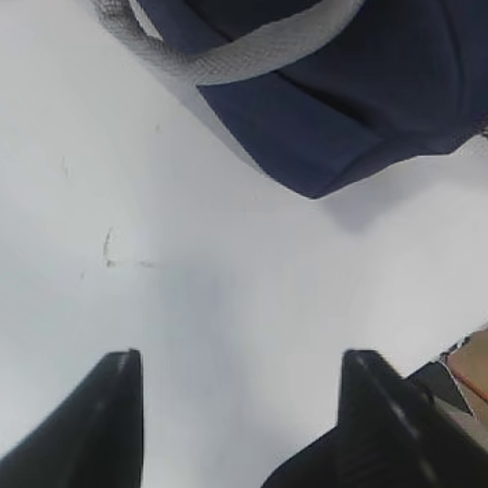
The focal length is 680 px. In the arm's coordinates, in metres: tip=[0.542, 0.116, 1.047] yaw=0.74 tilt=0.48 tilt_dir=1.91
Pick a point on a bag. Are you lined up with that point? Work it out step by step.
Bag: pixel (341, 53)
Where the gripper would land: (142, 311)
Offset right in the image ≈ 0.052 m
Offset up in the image ≈ 0.094 m
Image right, in the arm's axes = (cos(yaw), sin(yaw)) = (cos(0.74), sin(0.74)) = (0.738, 0.674)
Image up, in the arm's axes = (-sin(yaw), cos(yaw)) = (-0.674, 0.738)
Move = offset right * image right + offset up * image up = 0.052 * (0.738, 0.674) + 0.094 * (-0.674, 0.738) = (-0.025, 0.104) m
Target = tip + move = (0.542, 0.116) + (-0.025, 0.104) = (0.517, 0.220) m
Length of the move = sqrt((-0.025)^2 + 0.104^2) = 0.107 m
Lined up (within 0.02 m)? 0.107 >= 0.02, so no
